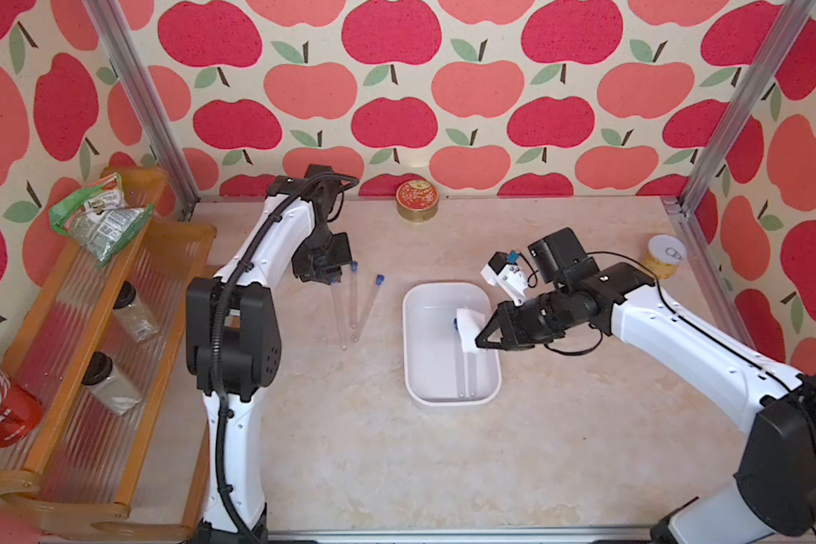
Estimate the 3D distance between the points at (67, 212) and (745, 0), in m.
1.166
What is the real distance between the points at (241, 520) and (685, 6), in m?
1.074
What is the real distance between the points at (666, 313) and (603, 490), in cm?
41.4
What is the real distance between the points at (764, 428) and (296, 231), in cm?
54.0
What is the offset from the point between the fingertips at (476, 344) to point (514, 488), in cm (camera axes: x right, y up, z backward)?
6.2, -23.2, -1.8
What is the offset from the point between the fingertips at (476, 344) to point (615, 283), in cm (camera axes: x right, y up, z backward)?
13.9, 10.9, 20.0
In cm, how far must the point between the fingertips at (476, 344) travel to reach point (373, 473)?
27.0
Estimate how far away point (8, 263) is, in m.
0.706
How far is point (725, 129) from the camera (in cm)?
108.3
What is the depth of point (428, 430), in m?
0.886
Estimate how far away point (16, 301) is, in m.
0.710
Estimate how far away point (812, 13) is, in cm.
88.8
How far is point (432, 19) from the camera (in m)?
0.952
